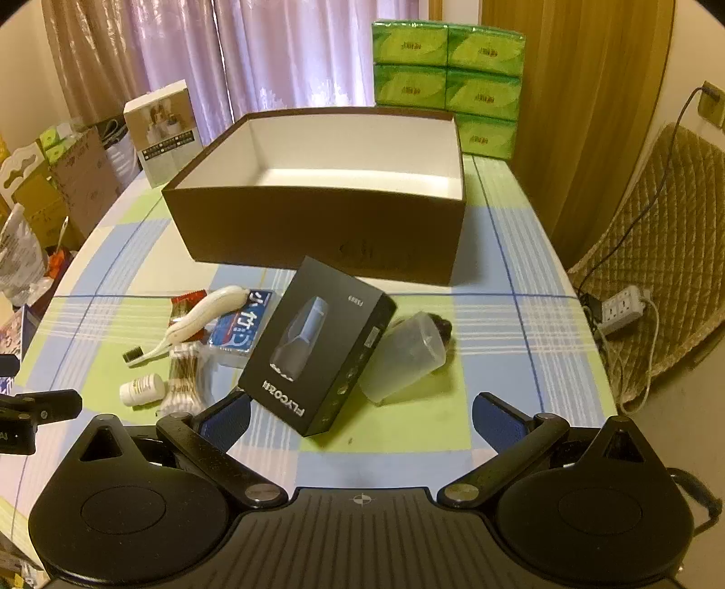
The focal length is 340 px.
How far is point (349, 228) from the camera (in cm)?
33.5
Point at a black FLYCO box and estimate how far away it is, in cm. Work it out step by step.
Pixel: (323, 332)
Edges: (276, 414), (354, 277)
Span in pixels = √((354 - 276)² + (414 - 277)²) = 158 px
Real span ≈ 12.4 cm
Depth = focal length · real span / span in pixels = 340 · 12.4 / 158 = 26.7 cm
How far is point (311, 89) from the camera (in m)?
1.26
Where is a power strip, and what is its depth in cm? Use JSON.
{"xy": [625, 307], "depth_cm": 58.6}
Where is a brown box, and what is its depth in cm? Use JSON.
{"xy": [363, 191], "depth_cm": 29.6}
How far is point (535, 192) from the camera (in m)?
0.74
